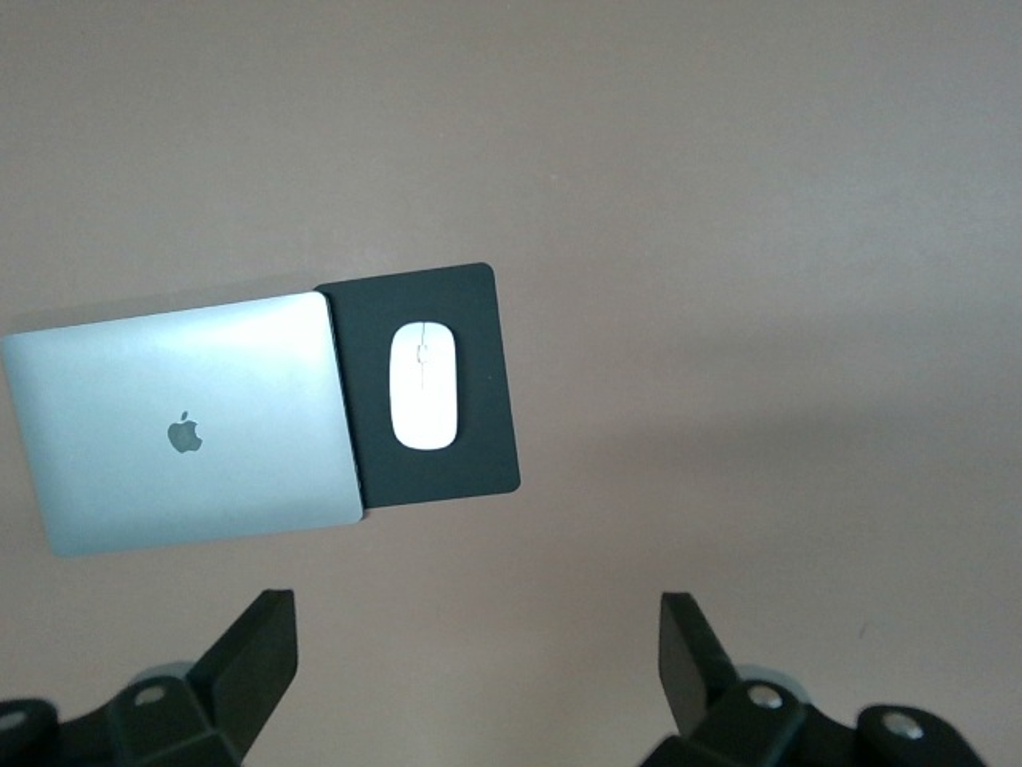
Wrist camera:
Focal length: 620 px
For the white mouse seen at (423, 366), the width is 5.8 cm.
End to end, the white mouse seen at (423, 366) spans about 11.3 cm.
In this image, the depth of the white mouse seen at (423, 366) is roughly 53.7 cm.
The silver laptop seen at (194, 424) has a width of 20.7 cm.
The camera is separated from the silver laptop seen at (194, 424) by 55.5 cm.
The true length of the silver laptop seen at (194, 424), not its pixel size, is 30.0 cm.
